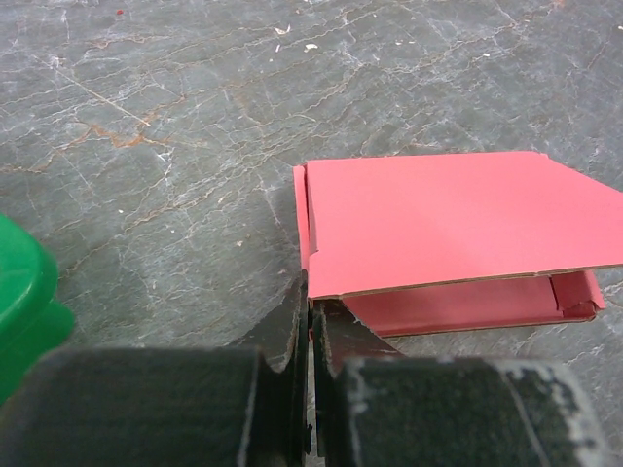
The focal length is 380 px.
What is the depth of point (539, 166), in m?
0.17
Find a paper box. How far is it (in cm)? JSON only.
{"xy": [446, 242], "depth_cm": 11.8}
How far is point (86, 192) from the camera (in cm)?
19.6
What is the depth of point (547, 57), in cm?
28.8
